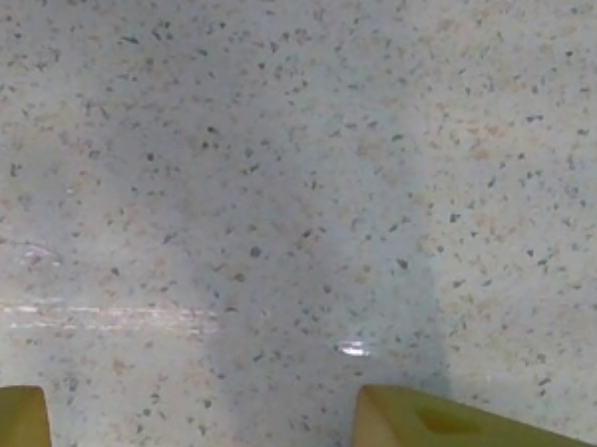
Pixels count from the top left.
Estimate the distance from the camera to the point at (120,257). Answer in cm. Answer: It's roughly 25.4 centimeters from the lens.
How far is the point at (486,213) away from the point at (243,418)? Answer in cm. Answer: 10.9 centimeters
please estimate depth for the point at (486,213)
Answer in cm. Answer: I'd say 27.3 centimeters.
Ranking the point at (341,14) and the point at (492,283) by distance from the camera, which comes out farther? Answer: The point at (492,283), it's more distant.
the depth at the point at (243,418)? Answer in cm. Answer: About 28.1 centimeters from the camera.
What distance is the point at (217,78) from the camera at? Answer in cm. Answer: 24.1 centimeters.
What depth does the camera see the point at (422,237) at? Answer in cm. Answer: Maybe 27.2 centimeters.
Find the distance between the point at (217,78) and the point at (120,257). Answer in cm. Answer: 6.7 centimeters
